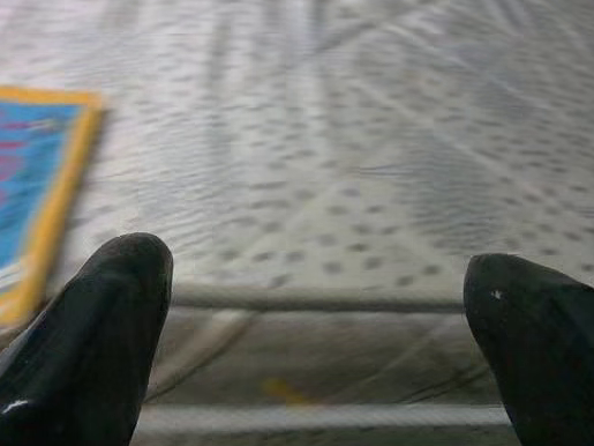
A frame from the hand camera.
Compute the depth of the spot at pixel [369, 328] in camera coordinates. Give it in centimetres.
The range from the camera to the spot at pixel [369, 328] is 22.5 centimetres.
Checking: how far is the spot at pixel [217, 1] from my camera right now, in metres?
The depth of the spot at pixel [217, 1] is 0.396 metres.
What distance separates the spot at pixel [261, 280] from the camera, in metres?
The range from the camera to the spot at pixel [261, 280] is 0.225 metres.
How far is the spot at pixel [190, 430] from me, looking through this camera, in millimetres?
The range from the camera to the spot at pixel [190, 430] is 240 millimetres.
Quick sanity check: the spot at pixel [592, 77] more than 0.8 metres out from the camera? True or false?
false
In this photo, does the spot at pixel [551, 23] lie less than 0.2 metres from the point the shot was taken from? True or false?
false
